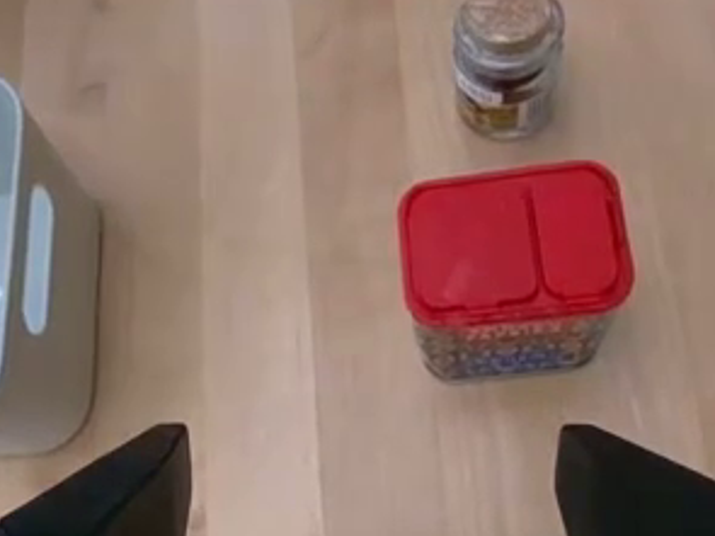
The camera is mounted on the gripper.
The distance from the camera to the red lid is 0.231 m.
Along the camera's viewing axis, the small jar near x=507, y=32 is 0.275 m out.
A straight line from the red lid near x=515, y=241 to the small jar near x=507, y=32 would be 0.091 m long.
The real width of the red lid is roughly 0.063 m.
